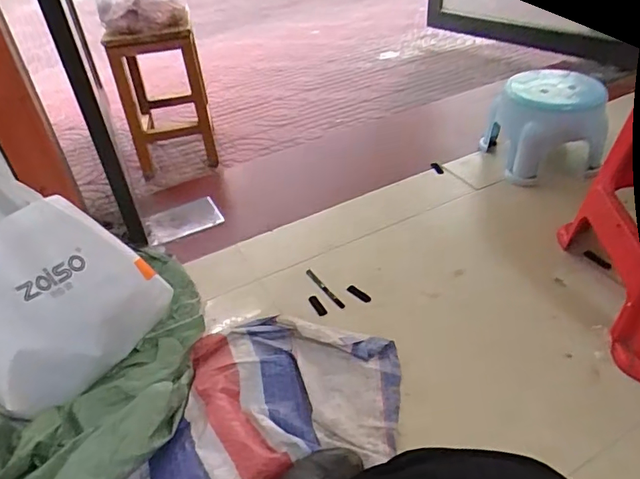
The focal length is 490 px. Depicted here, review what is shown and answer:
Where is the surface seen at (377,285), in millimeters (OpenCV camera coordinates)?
(117, 93, 991)

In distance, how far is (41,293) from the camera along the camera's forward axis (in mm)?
733

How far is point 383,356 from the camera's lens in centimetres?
85.1

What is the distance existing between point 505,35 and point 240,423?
6.224ft

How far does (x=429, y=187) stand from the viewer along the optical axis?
4.139 feet

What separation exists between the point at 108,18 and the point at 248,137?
55.4 centimetres

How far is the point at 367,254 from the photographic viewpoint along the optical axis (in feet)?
3.47

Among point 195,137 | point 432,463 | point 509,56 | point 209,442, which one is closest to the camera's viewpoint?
point 432,463

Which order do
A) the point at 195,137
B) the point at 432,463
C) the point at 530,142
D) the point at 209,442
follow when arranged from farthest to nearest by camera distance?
the point at 195,137
the point at 530,142
the point at 209,442
the point at 432,463

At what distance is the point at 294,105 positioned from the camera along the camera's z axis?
1.88 m

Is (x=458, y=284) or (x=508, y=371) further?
(x=458, y=284)

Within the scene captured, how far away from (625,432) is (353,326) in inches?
17.64

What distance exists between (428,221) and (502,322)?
344mm

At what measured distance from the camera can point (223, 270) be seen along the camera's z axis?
1.05 meters

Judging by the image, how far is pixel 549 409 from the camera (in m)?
0.78

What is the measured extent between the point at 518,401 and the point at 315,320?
37.2 centimetres

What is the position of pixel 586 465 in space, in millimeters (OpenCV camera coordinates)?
(379, 323, 699)

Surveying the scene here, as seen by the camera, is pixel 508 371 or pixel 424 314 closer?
pixel 508 371

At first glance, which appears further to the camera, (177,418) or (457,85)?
(457,85)

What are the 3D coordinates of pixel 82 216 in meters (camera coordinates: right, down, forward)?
(-0.382, -0.037, 0.790)

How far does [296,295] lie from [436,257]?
0.31 m

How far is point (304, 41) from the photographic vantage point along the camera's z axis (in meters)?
2.26

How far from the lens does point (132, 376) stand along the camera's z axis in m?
0.78
